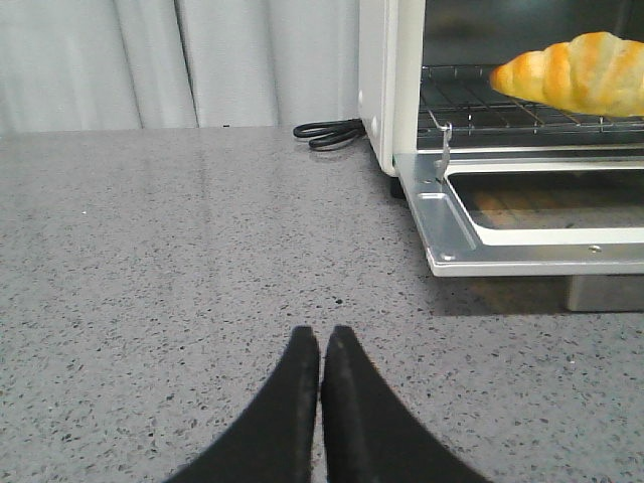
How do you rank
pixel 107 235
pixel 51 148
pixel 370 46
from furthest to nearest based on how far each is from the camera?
1. pixel 51 148
2. pixel 370 46
3. pixel 107 235

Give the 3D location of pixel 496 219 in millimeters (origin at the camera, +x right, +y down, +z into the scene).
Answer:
(128, -1, 367)

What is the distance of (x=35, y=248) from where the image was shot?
34.9 cm

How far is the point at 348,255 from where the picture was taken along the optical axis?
327mm

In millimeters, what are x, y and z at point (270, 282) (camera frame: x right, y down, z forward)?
(-32, 37, 299)

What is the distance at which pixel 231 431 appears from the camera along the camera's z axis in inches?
2.81

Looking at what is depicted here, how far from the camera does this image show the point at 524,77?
14.33 inches

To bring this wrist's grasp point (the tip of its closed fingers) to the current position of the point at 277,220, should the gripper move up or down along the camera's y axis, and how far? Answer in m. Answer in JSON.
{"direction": "up", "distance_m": 0.033}

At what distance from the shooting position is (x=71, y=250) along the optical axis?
1.128ft

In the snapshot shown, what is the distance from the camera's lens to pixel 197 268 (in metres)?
0.316

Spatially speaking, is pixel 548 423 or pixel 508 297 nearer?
pixel 548 423

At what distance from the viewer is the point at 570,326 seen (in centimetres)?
25.3

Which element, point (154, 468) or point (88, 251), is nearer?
point (154, 468)

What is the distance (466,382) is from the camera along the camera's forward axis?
0.719 ft

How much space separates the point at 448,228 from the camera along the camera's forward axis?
0.913 feet

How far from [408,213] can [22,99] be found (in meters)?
0.517

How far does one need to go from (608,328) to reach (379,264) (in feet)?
0.418

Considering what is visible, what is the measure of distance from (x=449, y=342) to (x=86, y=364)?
0.573 ft

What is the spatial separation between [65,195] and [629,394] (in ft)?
1.419

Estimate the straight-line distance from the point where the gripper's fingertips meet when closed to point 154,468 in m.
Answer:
0.109

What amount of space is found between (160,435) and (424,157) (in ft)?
0.861

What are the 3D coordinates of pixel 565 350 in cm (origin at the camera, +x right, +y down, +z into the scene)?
(11.5, 6.1, 23.7)

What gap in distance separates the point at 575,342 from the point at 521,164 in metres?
0.163

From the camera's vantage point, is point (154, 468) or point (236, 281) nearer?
point (154, 468)

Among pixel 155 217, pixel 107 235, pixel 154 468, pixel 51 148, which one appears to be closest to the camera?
pixel 154 468

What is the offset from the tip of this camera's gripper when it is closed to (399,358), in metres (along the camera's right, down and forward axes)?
(0.037, 0.032, 0.118)

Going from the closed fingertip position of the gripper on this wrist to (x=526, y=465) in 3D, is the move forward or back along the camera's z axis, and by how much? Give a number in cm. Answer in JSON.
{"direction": "forward", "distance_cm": 6.5}
